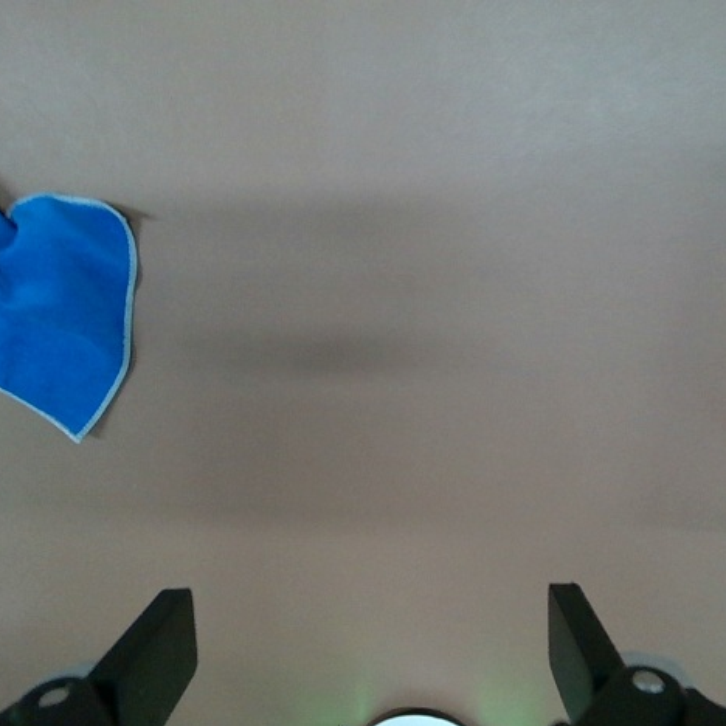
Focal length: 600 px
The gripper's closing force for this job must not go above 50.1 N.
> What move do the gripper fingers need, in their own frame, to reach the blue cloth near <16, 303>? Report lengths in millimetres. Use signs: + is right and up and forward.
-301, +80, +321
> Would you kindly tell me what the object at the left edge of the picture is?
It is a blue cloth with a light blue stitched edge.
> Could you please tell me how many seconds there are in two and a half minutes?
There are 150 seconds in two and a half minutes.
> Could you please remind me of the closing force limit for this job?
The closing force limit is 50.1 N.
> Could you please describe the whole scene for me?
A plain, greyish-beige surface fills most of the view, with a blue cloth with a light blue edge lying partly in view at the left. Two black gripper fingers reach in from the bottom corners. Between them, a round white shape with a dark rim is cut off by the bottom edge.
